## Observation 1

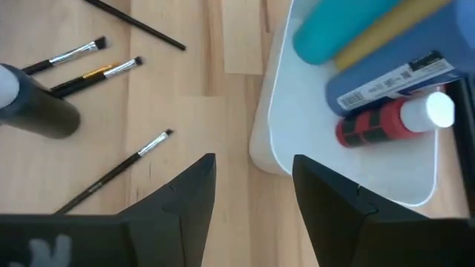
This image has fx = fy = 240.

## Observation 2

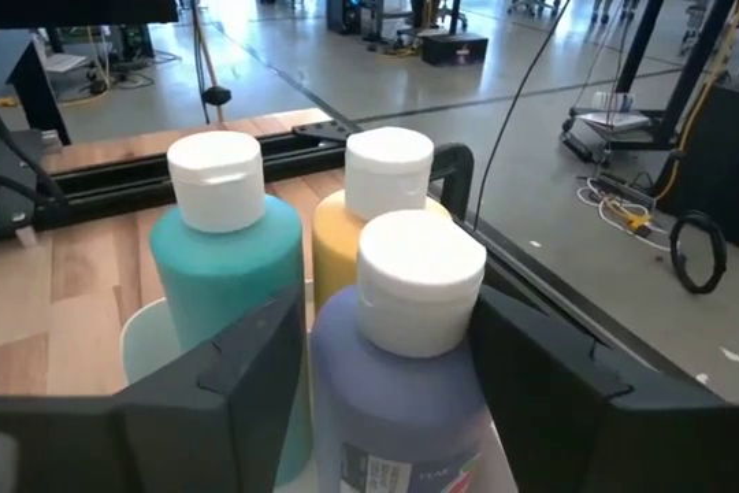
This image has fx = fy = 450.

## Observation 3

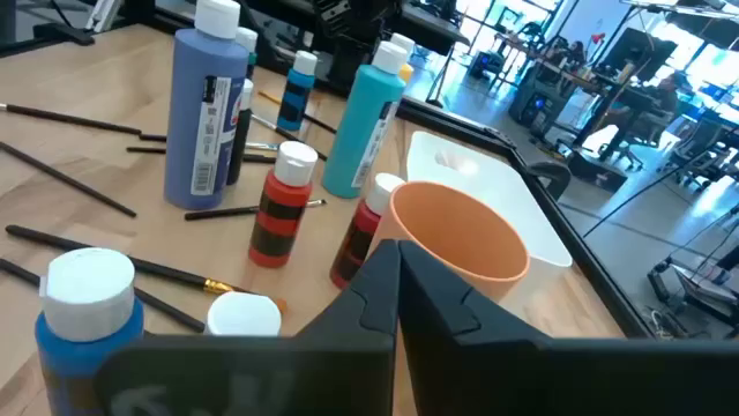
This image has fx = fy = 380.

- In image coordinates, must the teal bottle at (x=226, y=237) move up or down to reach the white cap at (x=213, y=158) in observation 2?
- up
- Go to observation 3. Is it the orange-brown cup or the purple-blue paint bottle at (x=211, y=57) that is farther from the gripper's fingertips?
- the purple-blue paint bottle
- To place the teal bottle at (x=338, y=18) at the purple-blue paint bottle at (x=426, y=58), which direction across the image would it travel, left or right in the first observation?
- right
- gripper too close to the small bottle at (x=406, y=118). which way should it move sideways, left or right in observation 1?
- left
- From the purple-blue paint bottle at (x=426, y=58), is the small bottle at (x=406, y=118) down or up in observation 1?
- down
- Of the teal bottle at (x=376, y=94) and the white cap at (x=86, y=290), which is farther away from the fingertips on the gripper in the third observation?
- the teal bottle
